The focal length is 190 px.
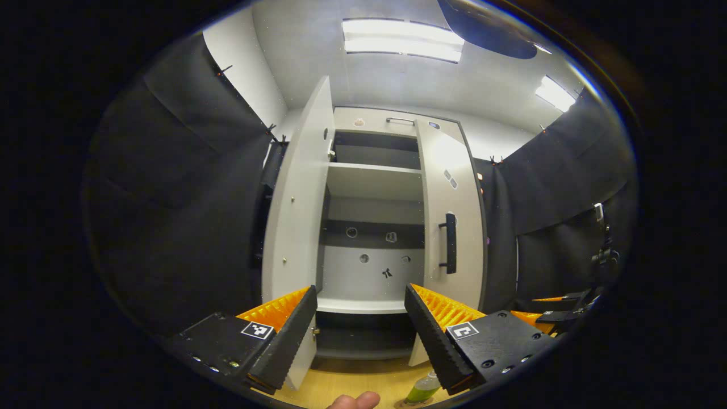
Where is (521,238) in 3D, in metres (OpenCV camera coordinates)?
(1.260, 0.281, 1.081)

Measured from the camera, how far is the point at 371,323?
1.964ft

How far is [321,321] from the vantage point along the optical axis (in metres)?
0.584

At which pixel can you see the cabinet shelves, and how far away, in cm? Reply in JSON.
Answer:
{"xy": [369, 305], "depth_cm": 45.8}

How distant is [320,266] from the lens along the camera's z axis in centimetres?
58.3

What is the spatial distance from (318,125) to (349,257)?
0.531 metres

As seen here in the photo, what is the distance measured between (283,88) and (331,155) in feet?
5.950

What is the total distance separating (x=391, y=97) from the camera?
177.0 centimetres

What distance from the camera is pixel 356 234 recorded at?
2.295 feet

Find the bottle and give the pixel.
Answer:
[423, 389]

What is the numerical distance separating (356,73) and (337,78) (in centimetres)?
20.6

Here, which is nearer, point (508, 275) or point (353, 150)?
point (353, 150)

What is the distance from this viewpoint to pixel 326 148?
1.467 feet

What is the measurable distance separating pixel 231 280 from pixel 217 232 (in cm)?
31.3

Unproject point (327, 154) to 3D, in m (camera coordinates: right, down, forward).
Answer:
(-0.106, -0.161, 0.459)

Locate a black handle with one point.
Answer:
[450,243]

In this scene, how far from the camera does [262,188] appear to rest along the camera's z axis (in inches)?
42.22

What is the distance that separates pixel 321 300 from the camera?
464 mm

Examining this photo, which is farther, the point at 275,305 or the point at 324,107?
the point at 324,107

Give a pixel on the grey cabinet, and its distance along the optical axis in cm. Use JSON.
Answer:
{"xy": [375, 227], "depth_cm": 71.3}
